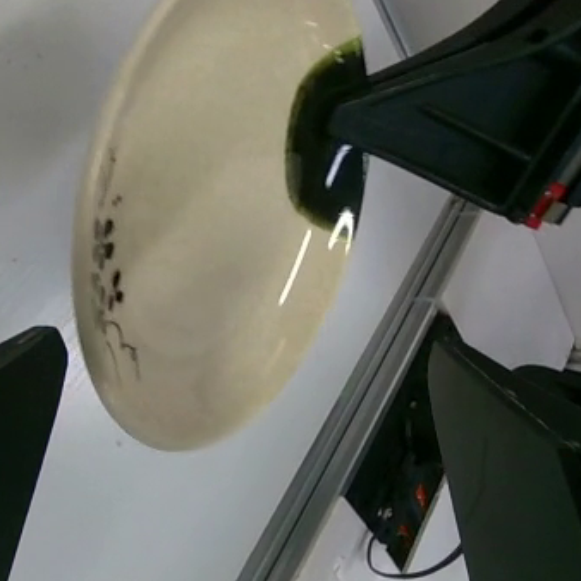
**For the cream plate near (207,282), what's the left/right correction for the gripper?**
1.4 cm left

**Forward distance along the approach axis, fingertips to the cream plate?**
approx. 5.2 cm

